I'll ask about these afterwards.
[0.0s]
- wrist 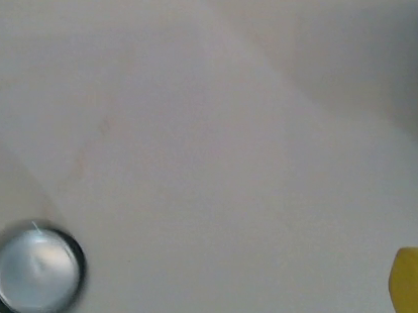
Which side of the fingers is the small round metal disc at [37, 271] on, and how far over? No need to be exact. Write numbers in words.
Three inches to the left.
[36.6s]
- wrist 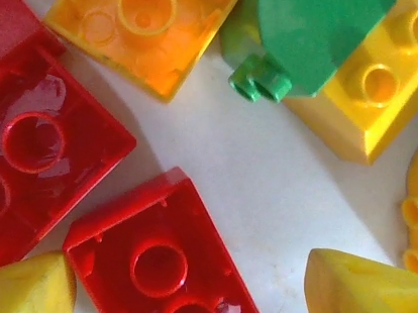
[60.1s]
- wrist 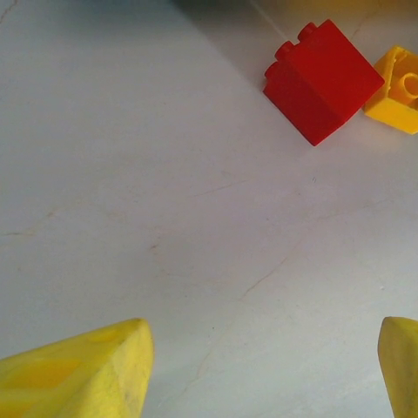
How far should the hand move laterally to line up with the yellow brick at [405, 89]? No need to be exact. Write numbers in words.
Three inches to the right.
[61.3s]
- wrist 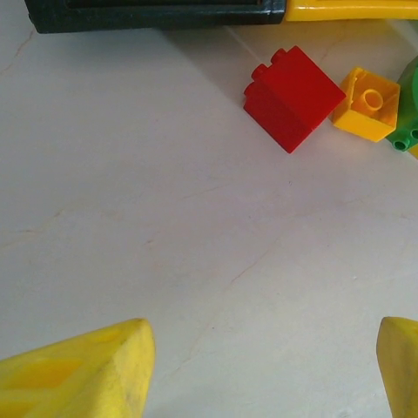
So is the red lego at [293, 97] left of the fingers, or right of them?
Right.
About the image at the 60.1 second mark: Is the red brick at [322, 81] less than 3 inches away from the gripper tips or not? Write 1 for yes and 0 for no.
0
